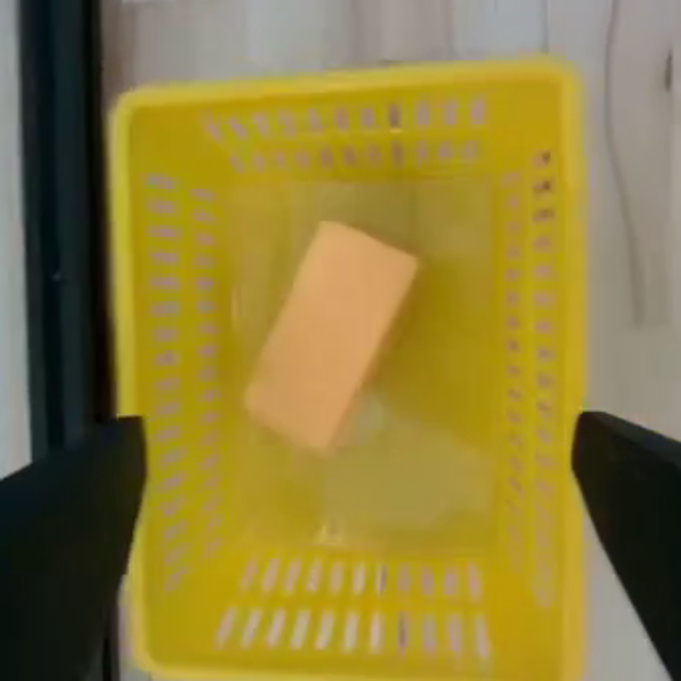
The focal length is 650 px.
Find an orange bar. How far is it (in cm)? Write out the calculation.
Position in the image: (332, 336)
Edges: (281, 435), (374, 237)
Size in pixels = √((374 − 281)² + (435 − 237)²) = 219 px
Physical size ≈ 6.1 cm
Depth = focal length × physical size / size in pixels = 650 × 6.1 / 219 = 18.1 cm
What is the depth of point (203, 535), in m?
0.200
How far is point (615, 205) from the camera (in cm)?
19.8
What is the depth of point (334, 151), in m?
0.190
